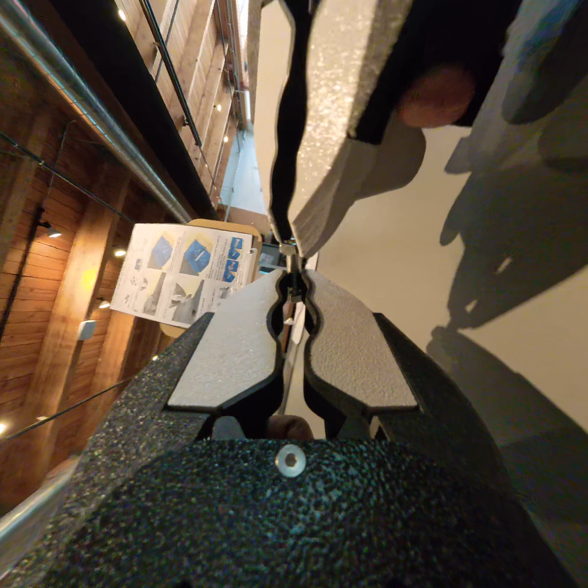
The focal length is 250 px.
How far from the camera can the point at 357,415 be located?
0.06m

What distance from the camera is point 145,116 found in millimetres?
2809

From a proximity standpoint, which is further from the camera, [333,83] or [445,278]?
[445,278]

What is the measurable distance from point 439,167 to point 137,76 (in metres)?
3.27

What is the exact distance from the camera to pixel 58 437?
12.070ft

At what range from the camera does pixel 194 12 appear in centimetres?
488.8

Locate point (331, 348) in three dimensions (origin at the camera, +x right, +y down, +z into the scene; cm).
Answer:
(1.2, 1.8, 8.1)

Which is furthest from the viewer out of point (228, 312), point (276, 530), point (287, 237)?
point (287, 237)

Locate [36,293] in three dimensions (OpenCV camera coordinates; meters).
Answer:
(-2.953, -0.002, 2.834)

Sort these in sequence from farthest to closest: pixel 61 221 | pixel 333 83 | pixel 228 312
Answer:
pixel 61 221, pixel 228 312, pixel 333 83

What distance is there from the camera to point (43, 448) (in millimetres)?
2974

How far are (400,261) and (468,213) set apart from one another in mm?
65

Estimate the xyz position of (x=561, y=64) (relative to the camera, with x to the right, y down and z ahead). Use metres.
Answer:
(0.109, -0.093, 0.100)

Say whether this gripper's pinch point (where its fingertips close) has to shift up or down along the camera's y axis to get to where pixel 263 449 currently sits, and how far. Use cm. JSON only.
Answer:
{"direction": "down", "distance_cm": 4.2}

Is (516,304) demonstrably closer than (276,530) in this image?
No

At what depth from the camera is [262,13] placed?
0.324 ft

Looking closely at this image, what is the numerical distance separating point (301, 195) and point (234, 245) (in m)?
0.61

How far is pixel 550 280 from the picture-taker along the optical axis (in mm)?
88

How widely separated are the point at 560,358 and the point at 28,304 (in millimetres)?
4071

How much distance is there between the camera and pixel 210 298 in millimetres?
668

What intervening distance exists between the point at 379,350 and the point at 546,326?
61mm

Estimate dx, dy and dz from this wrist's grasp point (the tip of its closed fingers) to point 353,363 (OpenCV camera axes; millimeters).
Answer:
(18, 31, -68)

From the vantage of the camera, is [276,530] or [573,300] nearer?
[276,530]

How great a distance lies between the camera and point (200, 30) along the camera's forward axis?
4.87 m

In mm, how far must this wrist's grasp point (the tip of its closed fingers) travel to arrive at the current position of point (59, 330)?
4163

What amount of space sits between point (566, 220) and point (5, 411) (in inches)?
176.31

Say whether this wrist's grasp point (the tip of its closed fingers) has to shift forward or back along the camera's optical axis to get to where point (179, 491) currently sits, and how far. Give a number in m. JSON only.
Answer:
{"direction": "back", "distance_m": 0.098}
